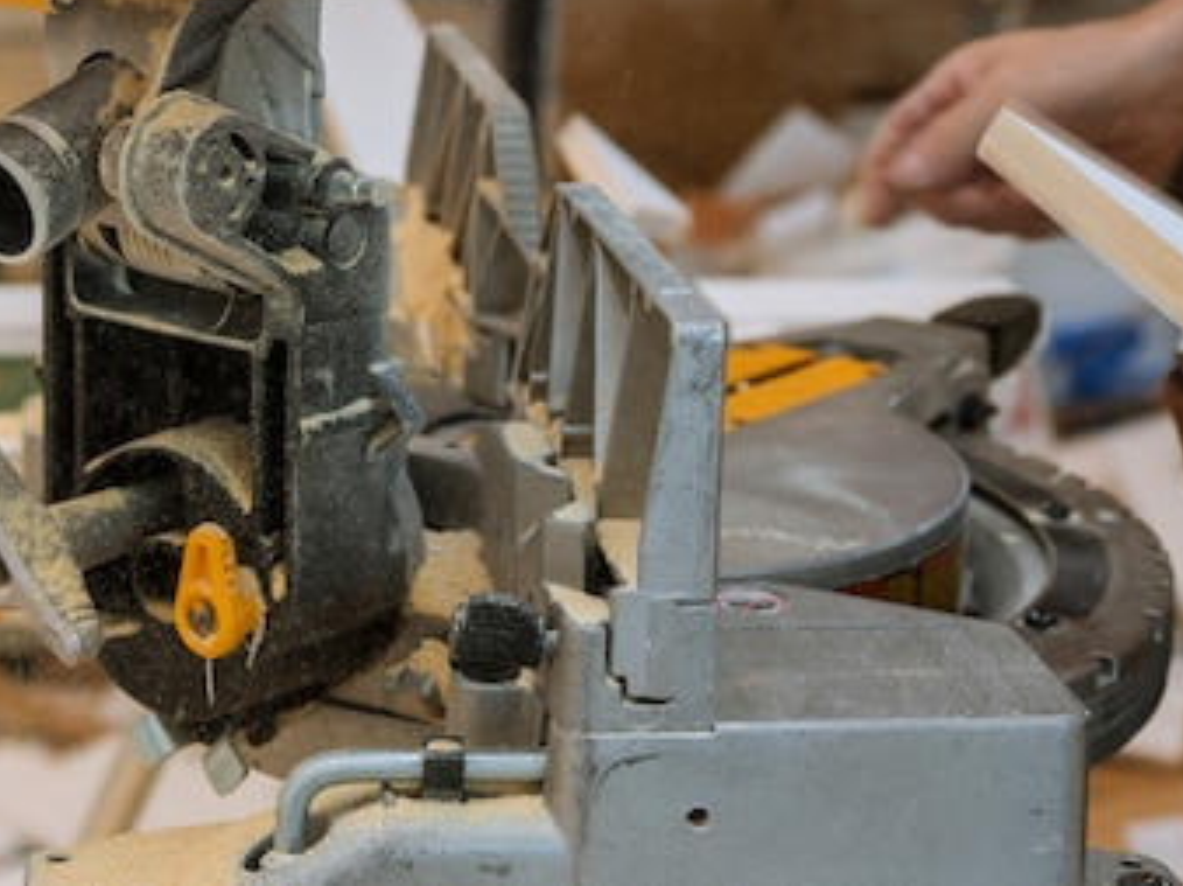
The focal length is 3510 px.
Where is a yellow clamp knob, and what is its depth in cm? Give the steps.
Position in the image: (215, 597)
Opposite edges: (208, 523), (222, 656)
Size in pixels = √((222 - 208)² + (656 - 523)²) = 134 px
True size ≈ 4.6 cm
Depth = focal length × true size / size in pixels = 3510 × 4.6 / 134 = 120.5 cm
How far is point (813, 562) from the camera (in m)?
1.264
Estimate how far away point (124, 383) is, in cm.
127.1
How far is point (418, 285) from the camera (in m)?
1.469
